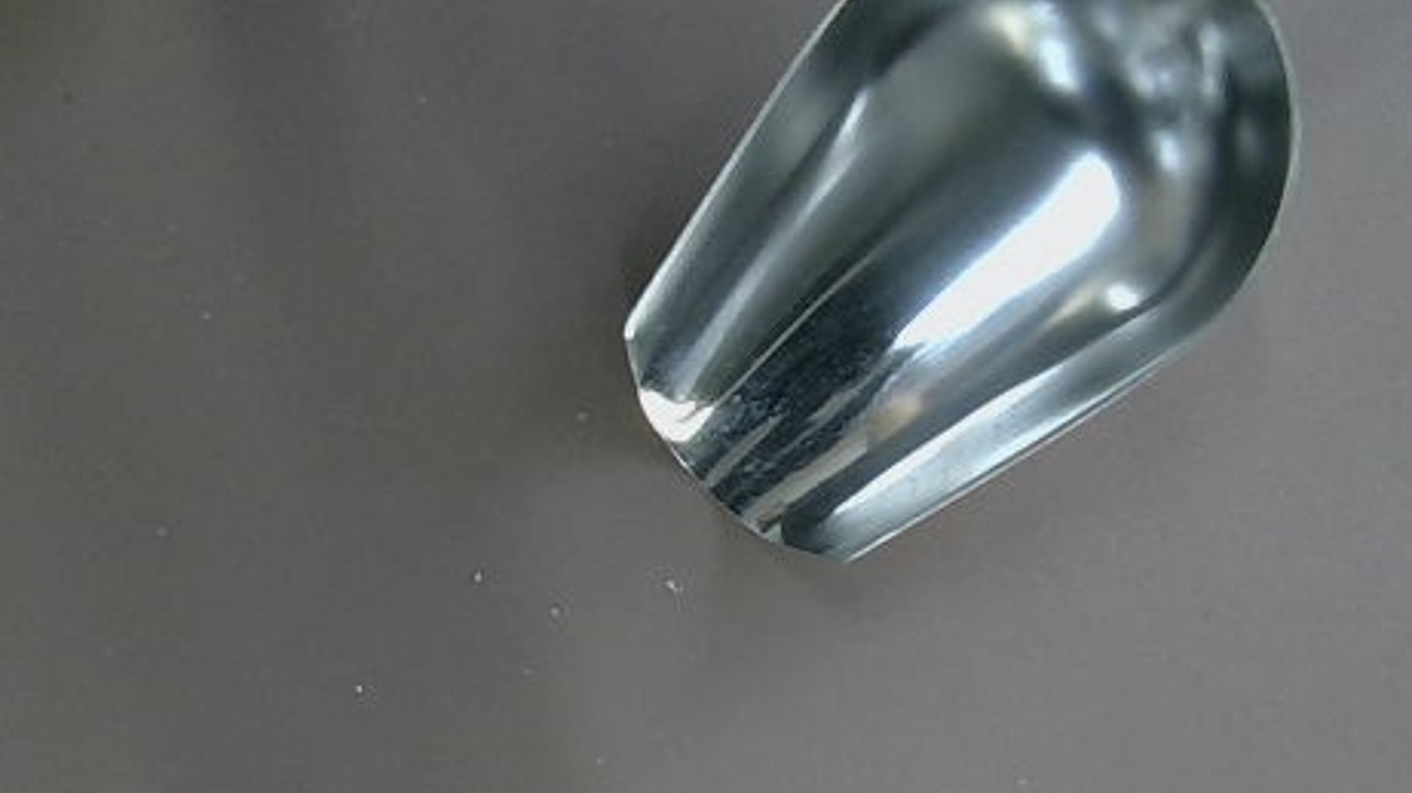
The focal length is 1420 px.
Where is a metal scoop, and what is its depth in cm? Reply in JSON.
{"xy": [972, 203], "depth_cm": 28.9}
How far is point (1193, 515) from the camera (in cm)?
31.9
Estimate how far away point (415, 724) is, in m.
0.322
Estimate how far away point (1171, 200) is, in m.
0.285
